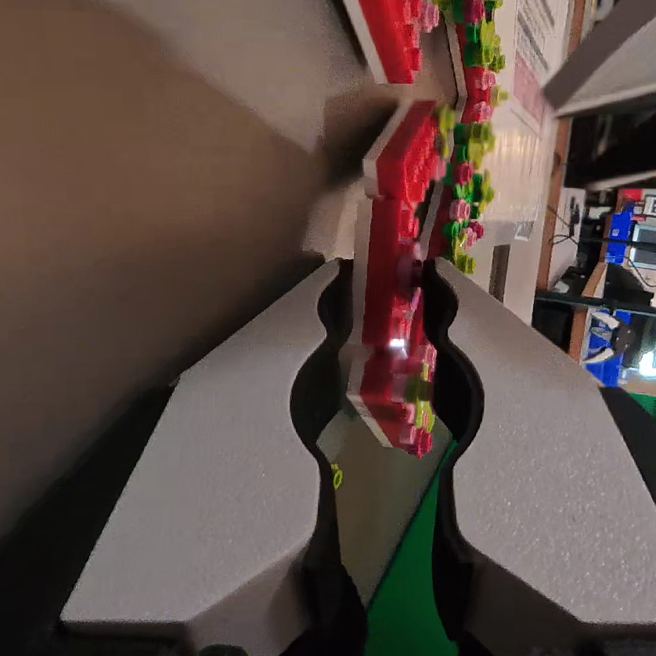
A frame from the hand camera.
is the point at 588,1 nearer to camera compared to the point at 411,434
Options: Yes | No
=> No
Where along the depth axis is the point at 77,427, counting from the camera?
Options: 0.09 m | 0.18 m | 0.05 m
=> 0.09 m
How far off is the point at 141,394 from whoever took this picture?
Options: 0.10 m | 0.17 m
=> 0.10 m
